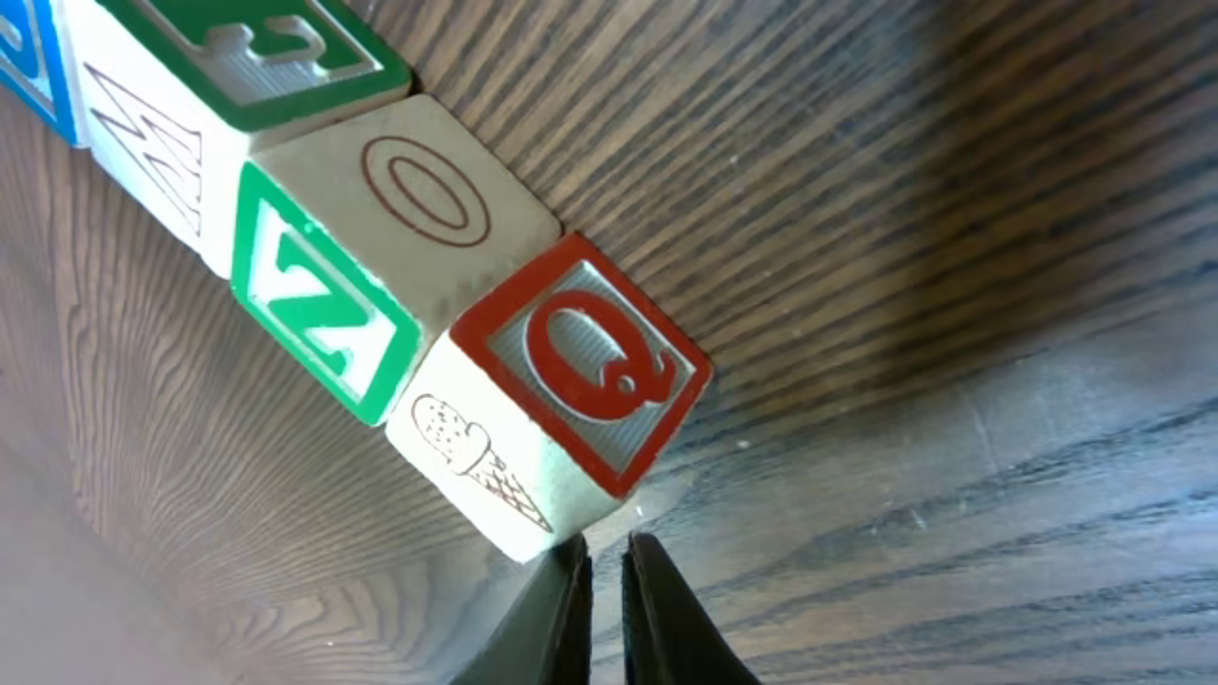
The blue-faced block at 35,46 stays where it is. Does the pale block at 560,381 need to move up or down in the image to get there? Answer in JSON.
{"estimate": "up"}

Which way must the blue-faced block at 35,46 move to reach the pale block at 560,381, left or right? Answer in JSON.
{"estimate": "right"}

Would the pale block at 560,381 be narrow enough for fingers opened to 8 centimeters? Answer in JSON.
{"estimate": true}

